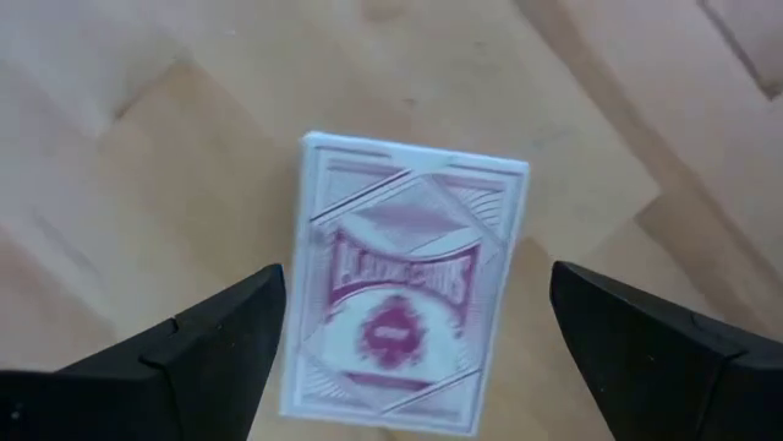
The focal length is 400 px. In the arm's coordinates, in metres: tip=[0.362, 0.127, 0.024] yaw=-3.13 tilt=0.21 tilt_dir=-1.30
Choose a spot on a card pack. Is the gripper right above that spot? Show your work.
Card pack: pixel (405, 288)
Where the gripper would land: (427, 275)
Offset right in the picture ≈ -0.007 m
Offset up in the picture ≈ -0.005 m
Picture right, in the arm's axes = (cos(yaw), sin(yaw)) = (cos(-3.13), sin(-3.13)) = (-1.000, -0.012)
Picture up, in the arm's axes = (-sin(yaw), cos(yaw)) = (0.012, -1.000)
Move = offset right × picture right + offset up × picture up = -0.007 × (-1.000, -0.012) + (-0.005) × (0.012, -1.000) = (0.007, 0.005) m
Target = tip + move = (0.362, 0.127) + (0.007, 0.005) = (0.369, 0.132) m
Length of the move = √(0.007² + 0.005²) = 0.009 m
Lined up (within 0.02 m)? 0.009 < 0.02, so yes
